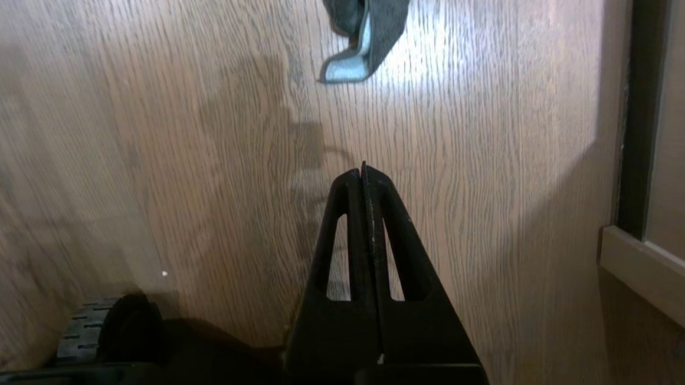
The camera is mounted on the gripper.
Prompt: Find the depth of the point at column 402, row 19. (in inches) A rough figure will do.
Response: about 16 inches

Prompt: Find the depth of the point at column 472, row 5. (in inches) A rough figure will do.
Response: about 17 inches

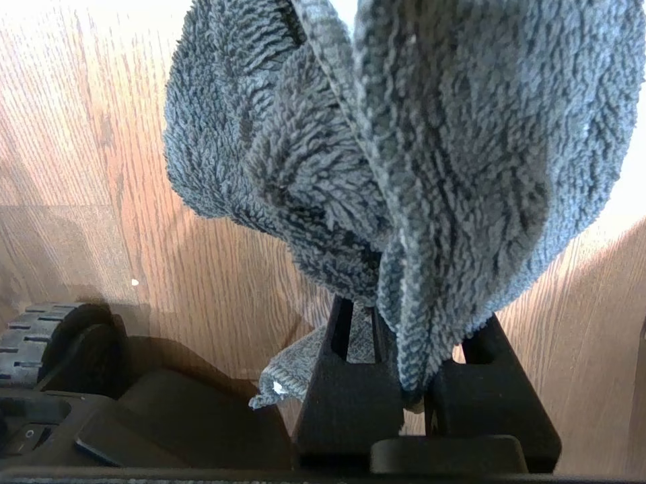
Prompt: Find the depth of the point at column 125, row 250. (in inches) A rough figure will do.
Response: about 20 inches

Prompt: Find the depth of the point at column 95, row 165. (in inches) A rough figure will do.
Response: about 18 inches

